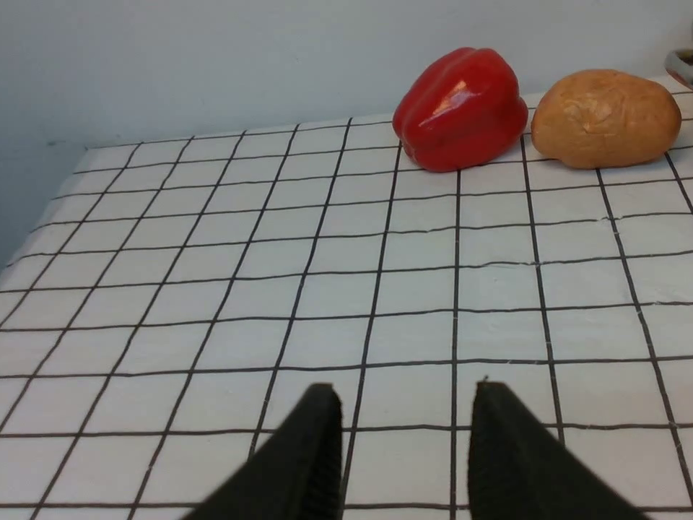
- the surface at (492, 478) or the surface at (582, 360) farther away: The surface at (582, 360)
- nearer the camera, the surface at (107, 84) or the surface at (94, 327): The surface at (94, 327)
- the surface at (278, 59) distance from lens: 53.8 cm
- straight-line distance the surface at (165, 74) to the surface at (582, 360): 41.5 cm
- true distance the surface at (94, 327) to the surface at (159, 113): 25.0 cm
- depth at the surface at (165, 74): 55.5 cm
